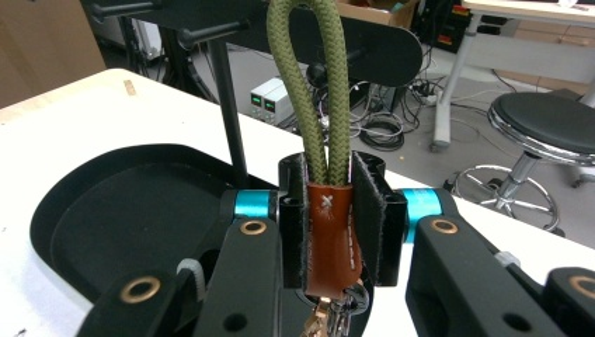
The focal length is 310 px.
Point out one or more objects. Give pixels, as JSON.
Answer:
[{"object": "keychain strap", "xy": [312, 106]}]

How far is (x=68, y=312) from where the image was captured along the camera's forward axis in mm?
219

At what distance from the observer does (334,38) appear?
8.0 cm

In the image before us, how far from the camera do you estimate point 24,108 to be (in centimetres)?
44.0

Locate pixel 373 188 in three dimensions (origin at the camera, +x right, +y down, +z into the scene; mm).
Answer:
(19, 5, 75)

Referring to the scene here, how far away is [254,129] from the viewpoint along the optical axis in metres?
0.424

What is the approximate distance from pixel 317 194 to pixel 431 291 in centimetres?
3.7

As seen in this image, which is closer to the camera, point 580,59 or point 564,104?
point 564,104

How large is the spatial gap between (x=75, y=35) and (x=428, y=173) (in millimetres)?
1730

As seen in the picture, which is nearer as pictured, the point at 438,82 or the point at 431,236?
the point at 431,236

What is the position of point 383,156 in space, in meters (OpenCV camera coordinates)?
(0.403, -0.054, 1.417)

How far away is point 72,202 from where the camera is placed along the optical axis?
0.291 meters

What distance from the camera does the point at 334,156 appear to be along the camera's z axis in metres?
0.086

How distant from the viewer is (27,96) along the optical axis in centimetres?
134.5

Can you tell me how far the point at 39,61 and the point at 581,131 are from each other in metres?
1.978

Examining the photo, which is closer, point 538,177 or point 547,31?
point 538,177

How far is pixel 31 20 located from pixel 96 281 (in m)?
1.563

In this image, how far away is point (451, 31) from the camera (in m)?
2.268
